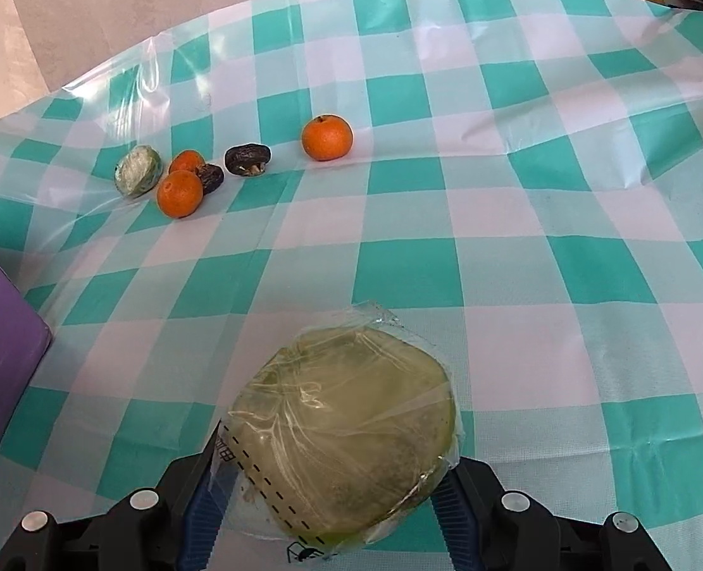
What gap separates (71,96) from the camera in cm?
42.1

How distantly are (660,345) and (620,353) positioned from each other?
0.028 m

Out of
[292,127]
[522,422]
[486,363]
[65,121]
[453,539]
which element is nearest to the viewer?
[453,539]

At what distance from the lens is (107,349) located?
0.209 meters

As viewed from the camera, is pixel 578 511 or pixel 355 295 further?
pixel 355 295

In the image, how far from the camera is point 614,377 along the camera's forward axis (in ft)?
0.463

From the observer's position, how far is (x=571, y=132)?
10.26 inches

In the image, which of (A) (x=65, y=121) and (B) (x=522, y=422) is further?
(A) (x=65, y=121)

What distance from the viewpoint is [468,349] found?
16.8 centimetres

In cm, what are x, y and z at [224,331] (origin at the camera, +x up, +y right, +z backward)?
(-2.4, -6.8, -20.2)

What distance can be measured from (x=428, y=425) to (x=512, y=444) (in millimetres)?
74

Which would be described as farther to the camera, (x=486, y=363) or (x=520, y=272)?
(x=520, y=272)

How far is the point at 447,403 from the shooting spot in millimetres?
85

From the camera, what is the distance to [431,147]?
0.321 m

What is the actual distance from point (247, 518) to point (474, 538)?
5.2 cm

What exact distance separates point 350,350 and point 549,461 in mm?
92

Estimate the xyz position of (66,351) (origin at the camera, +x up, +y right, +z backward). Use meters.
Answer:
(-0.041, -0.199, -0.217)

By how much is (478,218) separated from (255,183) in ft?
0.635

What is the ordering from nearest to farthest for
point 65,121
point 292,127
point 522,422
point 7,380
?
point 522,422
point 7,380
point 292,127
point 65,121

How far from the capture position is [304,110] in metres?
0.363

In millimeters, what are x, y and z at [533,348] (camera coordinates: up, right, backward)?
(-27, 83, -161)

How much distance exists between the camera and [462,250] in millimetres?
218

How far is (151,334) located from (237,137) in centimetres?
25.2
